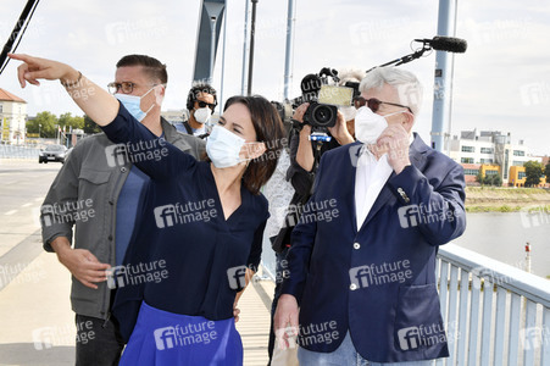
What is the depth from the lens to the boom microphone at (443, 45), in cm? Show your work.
Opposite edges: (414, 39), (467, 46)
Actual size parallel to the image plane ~ 19.3 cm
Size in pixels = sqrt((467 - 414)**2 + (46 - 39)**2) = 53 px
Focal length ~ 730 px
Distance = focal length * actual size / size in pixels = 730 * 19.3 / 53 = 265.8 cm
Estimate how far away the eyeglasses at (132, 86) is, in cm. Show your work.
Opposite edges: (107, 86), (156, 86)
Actual size parallel to the image plane ~ 17.8 cm
Size in pixels = 156 - 107 = 49 px
Distance = focal length * actual size / size in pixels = 730 * 17.8 / 49 = 265.2 cm
